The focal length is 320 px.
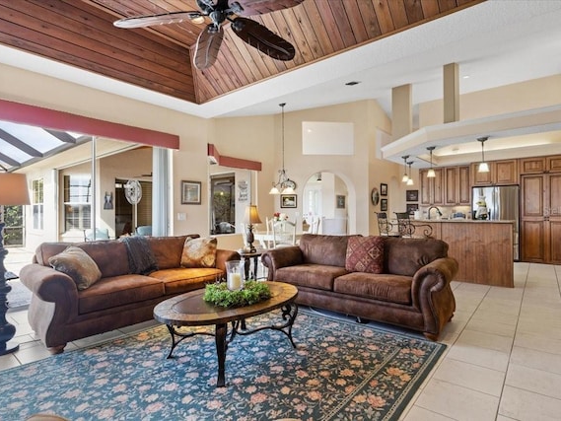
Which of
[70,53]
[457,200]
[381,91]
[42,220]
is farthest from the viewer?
[457,200]

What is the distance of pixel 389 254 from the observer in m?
3.83

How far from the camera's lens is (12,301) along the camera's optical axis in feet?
13.6

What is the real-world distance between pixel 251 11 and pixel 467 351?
332cm

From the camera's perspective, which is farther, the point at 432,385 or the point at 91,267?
the point at 91,267

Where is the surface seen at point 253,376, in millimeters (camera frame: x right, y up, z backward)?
(-198, -1231, -2362)

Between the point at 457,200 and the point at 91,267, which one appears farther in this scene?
the point at 457,200

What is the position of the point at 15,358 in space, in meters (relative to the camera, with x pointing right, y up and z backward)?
(-2.27, -1.27, -2.70)

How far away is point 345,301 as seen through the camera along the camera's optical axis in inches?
138

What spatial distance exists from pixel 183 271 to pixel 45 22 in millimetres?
3082

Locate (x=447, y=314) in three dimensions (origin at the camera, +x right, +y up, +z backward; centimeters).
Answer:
(169, -105, -323)

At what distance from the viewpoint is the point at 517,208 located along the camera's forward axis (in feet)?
24.3

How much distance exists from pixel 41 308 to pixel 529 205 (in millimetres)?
9110

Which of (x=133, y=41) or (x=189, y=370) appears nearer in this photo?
(x=189, y=370)

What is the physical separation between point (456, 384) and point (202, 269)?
2.90 metres

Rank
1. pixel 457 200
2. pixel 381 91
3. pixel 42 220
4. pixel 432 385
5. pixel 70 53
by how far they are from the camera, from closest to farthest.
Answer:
pixel 432 385 → pixel 70 53 → pixel 42 220 → pixel 381 91 → pixel 457 200

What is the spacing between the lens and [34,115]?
3732mm

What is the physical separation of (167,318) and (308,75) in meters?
3.47

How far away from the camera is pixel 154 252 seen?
4049 millimetres

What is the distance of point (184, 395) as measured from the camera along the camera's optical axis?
2122 mm

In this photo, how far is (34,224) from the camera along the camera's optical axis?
4935mm

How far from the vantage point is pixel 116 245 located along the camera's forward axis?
148 inches

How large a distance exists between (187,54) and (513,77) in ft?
21.8
